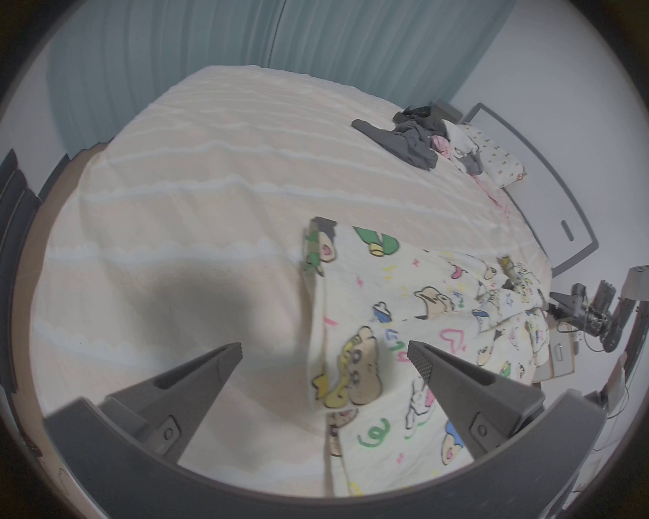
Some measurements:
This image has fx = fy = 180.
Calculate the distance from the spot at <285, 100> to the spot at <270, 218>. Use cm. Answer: 38.9 cm.
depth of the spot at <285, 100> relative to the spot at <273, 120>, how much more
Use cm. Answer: 7.3 cm.
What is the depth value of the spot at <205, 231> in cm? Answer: 12.4 cm.
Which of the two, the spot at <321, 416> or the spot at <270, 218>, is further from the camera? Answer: The spot at <270, 218>.
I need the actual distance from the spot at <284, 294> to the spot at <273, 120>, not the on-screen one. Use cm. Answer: 30.2 cm.
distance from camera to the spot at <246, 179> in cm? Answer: 16.3 cm.
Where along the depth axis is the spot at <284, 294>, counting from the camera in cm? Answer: 12.2 cm.
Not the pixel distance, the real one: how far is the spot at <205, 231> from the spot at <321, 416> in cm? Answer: 15.8 cm.
